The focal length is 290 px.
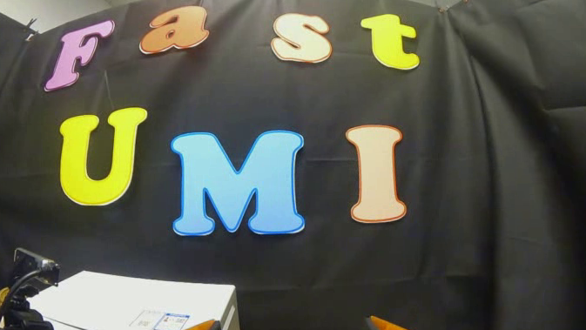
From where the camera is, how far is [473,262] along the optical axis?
63.6 cm

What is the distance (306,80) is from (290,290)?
669 mm

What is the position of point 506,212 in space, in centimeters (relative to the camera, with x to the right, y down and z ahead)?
(55.6, 11.3, 55.2)

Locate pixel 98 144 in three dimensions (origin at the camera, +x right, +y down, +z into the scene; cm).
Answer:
(-55.6, -9.1, 65.6)

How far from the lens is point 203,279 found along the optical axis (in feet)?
2.13

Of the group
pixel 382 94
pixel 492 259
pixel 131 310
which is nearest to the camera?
pixel 131 310

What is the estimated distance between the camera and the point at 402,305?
2.205ft

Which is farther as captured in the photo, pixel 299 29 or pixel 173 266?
pixel 299 29

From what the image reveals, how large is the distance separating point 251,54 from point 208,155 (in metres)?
0.37

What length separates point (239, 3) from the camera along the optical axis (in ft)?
2.63

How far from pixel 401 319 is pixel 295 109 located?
76.9cm

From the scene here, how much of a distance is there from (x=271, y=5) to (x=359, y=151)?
655mm

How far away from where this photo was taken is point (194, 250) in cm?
66.1

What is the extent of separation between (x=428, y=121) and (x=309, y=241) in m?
0.55

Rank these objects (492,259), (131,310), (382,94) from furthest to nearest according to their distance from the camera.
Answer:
1. (382,94)
2. (492,259)
3. (131,310)

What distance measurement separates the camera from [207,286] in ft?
1.66

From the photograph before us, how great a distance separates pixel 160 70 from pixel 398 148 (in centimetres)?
74.4

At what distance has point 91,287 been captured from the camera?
416 millimetres

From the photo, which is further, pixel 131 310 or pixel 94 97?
pixel 94 97

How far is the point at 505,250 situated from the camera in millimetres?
516

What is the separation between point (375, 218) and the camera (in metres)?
0.72

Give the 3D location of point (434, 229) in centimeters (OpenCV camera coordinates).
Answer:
(41.6, 20.0, 71.5)
